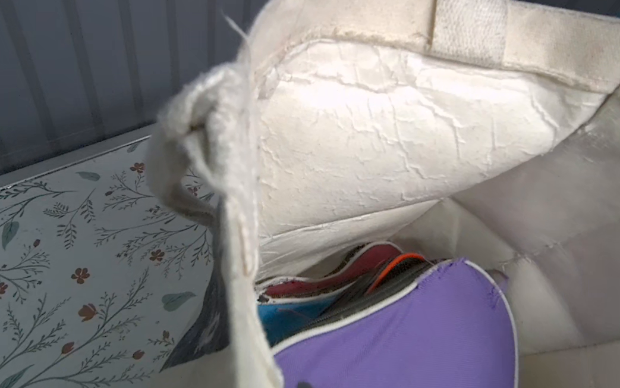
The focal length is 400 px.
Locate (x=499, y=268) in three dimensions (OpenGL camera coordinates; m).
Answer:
(0.136, -0.050, -0.302)

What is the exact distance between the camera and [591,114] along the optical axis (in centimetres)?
19.0

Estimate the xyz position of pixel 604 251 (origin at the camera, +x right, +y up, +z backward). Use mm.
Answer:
(171, -31, -247)

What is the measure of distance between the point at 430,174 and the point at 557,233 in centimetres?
11.9

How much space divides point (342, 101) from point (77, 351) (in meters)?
0.335

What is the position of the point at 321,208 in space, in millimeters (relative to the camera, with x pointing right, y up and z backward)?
(5, -6, -199)

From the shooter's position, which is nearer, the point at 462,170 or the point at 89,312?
the point at 462,170

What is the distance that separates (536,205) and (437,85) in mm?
127

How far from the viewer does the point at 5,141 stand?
17.27 inches

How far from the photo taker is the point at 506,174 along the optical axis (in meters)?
0.238

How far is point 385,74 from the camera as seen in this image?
0.520 ft

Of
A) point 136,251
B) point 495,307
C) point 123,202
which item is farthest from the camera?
point 123,202

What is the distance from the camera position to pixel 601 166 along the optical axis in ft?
0.694

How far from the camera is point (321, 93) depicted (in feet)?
0.504

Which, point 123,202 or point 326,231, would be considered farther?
point 123,202

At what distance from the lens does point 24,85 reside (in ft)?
1.358

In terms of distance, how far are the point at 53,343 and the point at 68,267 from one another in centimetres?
7.3

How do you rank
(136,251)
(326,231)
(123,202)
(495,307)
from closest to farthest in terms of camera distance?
(326,231), (495,307), (136,251), (123,202)

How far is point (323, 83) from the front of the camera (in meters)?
0.151

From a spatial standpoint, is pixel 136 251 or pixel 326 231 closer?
pixel 326 231

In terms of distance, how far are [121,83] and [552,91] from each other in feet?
1.543

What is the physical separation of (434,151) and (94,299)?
34.8cm

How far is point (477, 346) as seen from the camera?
0.828 ft
